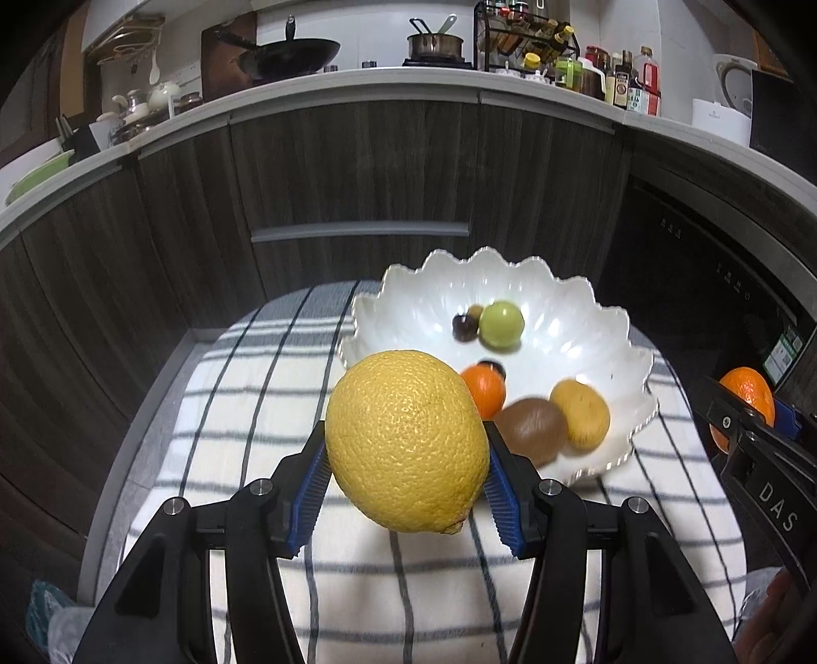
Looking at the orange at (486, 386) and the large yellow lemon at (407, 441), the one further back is the orange.
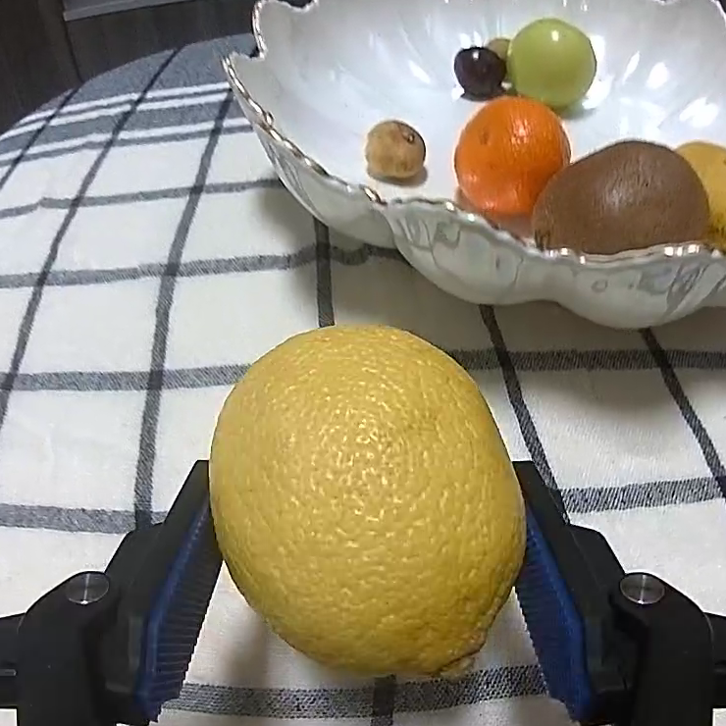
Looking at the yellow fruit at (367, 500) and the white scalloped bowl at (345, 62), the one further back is the white scalloped bowl.
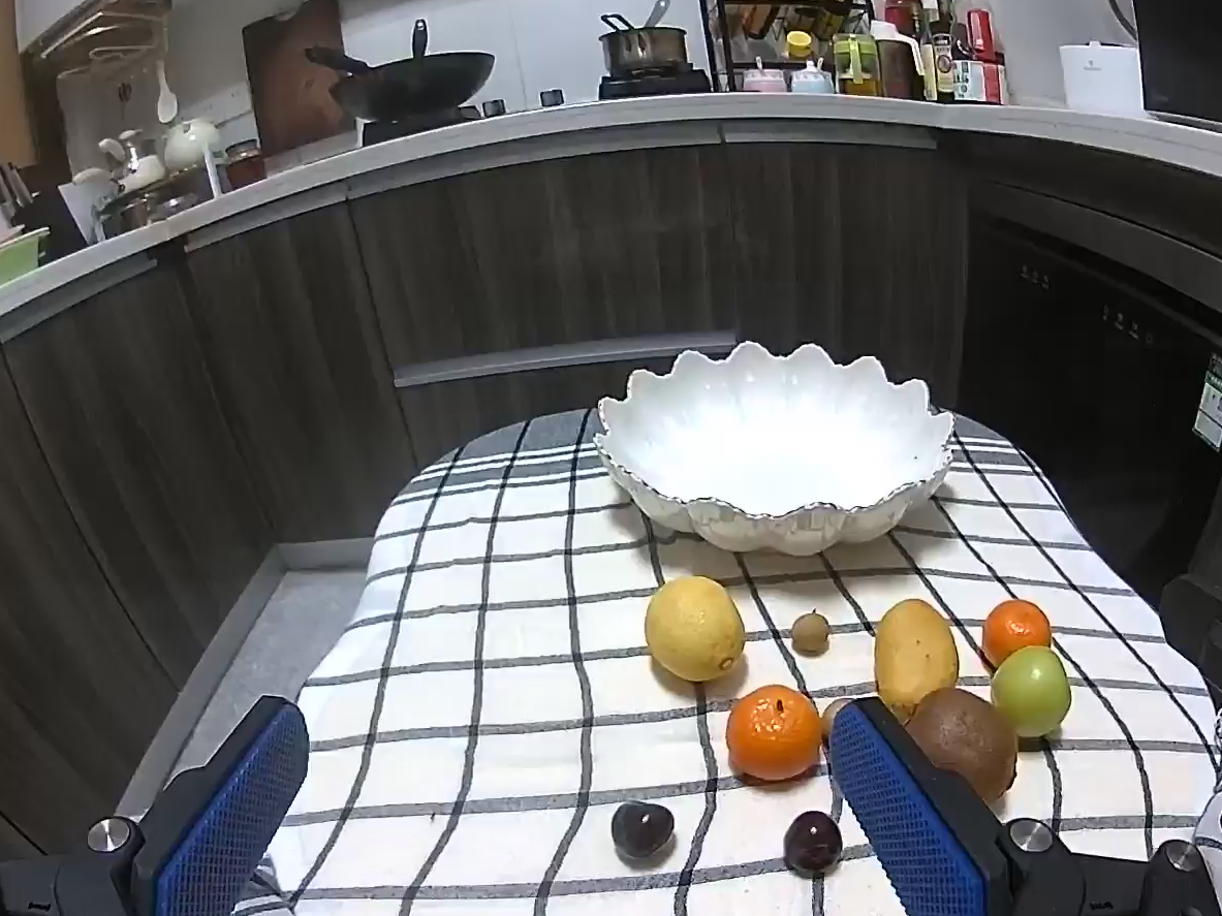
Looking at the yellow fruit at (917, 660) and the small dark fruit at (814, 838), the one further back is the yellow fruit.
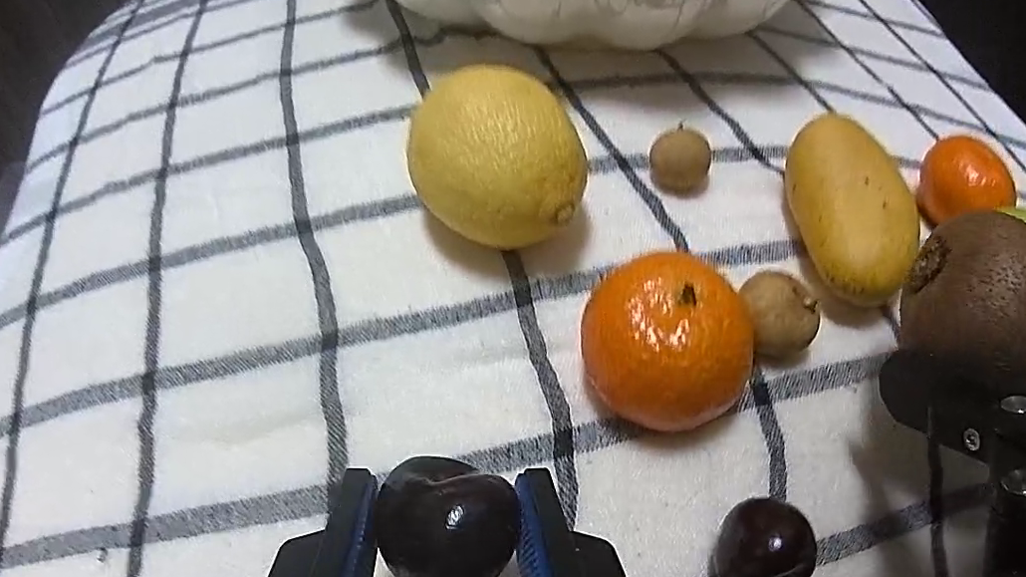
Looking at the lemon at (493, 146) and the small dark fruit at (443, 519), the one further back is the lemon.
